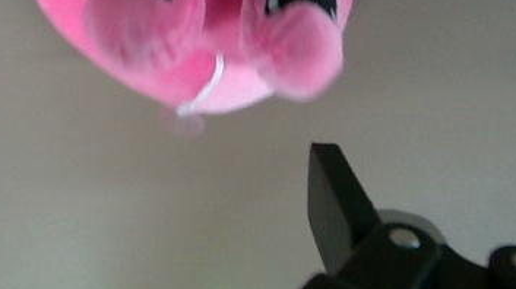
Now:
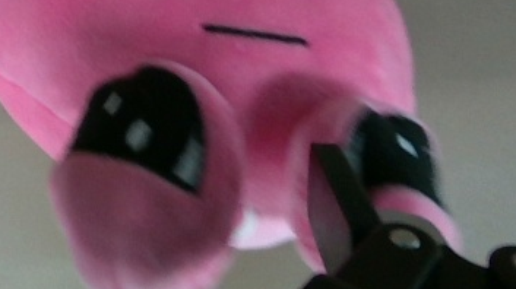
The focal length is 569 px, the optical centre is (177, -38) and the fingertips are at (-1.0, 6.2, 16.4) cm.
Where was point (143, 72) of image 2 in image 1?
out of view
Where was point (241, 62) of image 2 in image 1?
out of view
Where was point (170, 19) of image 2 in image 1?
out of view
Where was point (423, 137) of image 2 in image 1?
out of view
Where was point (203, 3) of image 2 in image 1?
out of view
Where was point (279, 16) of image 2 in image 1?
out of view
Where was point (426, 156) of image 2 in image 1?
out of view
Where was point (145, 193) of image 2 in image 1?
out of view
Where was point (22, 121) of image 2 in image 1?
[61, 19]
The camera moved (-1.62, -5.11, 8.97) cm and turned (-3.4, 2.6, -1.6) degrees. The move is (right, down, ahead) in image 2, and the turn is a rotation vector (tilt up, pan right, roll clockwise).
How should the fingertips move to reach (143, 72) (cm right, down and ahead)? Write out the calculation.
Same point in image 1: out of view, so can't triangulate
Depth: about 16.2 cm
Right of the camera = (x - centre x) * depth / focal length = (143 - 177) * 16.2 / 569 = -1.0 cm
Down from the camera = (y - centre y) * depth / focal length = (72 - (-38)) * 16.2 / 569 = 3.1 cm
From the fingertips = (right, down, depth) - fingertips = (-1.0, 3.1, 16.2) - (-1.0, 6.2, 16.4) = (0.0, -3.1, -0.2) cm
Between the fingers? no
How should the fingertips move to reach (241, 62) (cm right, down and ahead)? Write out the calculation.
Same point in image 1: out of view, so can't triangulate
Depth: about 17.6 cm
Right of the camera = (x - centre x) * depth / focal length = (241 - 177) * 17.6 / 569 = 2.0 cm
Down from the camera = (y - centre y) * depth / focal length = (62 - (-38)) * 17.6 / 569 = 3.1 cm
From the fingertips = (right, down, depth) - fingertips = (2.0, 3.1, 17.6) - (-1.0, 6.2, 16.4) = (3.0, -3.1, 1.2) cm
Between the fingers? no
